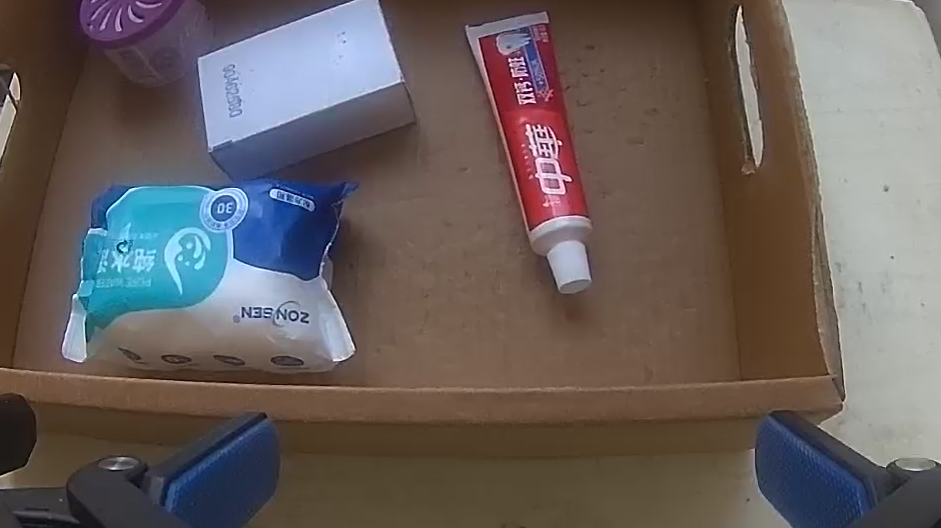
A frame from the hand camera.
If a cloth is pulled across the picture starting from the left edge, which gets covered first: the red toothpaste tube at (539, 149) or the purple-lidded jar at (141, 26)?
the purple-lidded jar
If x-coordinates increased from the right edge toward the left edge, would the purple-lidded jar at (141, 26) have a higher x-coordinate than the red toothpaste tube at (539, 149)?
yes
